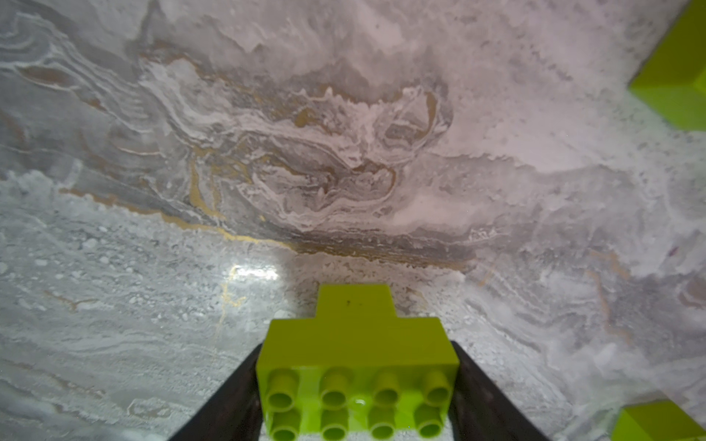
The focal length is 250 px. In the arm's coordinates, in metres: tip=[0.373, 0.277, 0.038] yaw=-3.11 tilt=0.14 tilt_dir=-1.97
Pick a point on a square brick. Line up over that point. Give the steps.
Square brick: pixel (355, 302)
Going straight down, the gripper lands at: (354, 356)
Offset right in the picture ≈ 0.001 m
Offset up in the picture ≈ 0.014 m
Picture right, in the arm's axes = (cos(yaw), sin(yaw)) = (cos(-3.11), sin(-3.11)) = (-1.000, -0.032)
Picture up, in the arm's axes = (-sin(yaw), cos(yaw)) = (0.032, -1.000)
Move = offset right · picture right + offset up · picture up = 0.001 · (-1.000, -0.032) + 0.014 · (0.032, -1.000) = (-0.001, -0.014) m
Target = tip + move = (0.373, 0.277) + (-0.001, -0.014) = (0.372, 0.263) m
Length of the move = √((-0.001)² + (-0.014)²) = 0.014 m
Lined up before the move (within 0.02 m)? 0.014 < 0.02, so yes
